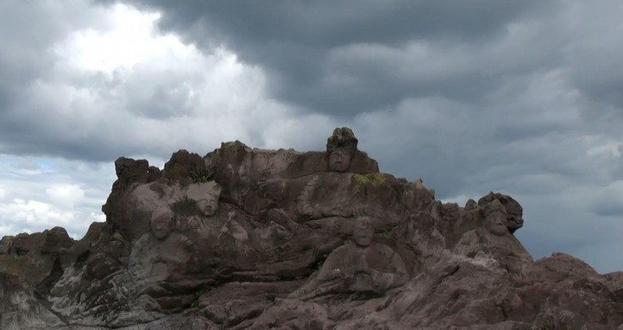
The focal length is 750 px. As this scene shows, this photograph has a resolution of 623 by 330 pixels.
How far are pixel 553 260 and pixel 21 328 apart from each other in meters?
7.92

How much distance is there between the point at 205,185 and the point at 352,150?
253 cm

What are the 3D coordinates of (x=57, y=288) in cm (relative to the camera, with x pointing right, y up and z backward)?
(-418, -204, -1230)

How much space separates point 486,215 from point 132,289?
5794 millimetres

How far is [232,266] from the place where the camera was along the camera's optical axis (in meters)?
11.7

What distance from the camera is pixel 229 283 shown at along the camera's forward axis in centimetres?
1168

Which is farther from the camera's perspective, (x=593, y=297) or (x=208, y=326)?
(x=208, y=326)

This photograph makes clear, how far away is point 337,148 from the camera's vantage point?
41.3ft

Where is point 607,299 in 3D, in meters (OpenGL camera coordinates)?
(3.36, -1.52, -8.45)

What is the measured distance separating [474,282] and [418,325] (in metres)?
0.93

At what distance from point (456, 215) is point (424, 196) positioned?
624 millimetres

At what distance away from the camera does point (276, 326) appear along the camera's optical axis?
1067 cm

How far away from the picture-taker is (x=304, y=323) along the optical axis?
34.6ft

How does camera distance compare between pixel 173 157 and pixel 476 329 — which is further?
pixel 173 157

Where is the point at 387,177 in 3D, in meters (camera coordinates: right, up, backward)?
(1.27, -0.21, -12.55)

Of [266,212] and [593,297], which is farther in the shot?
[266,212]

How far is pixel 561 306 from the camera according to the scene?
339 inches

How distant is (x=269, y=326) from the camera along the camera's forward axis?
35.2 ft

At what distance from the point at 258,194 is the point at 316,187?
0.97 m

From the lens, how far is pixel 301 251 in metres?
12.0

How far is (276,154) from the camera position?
12.9 m
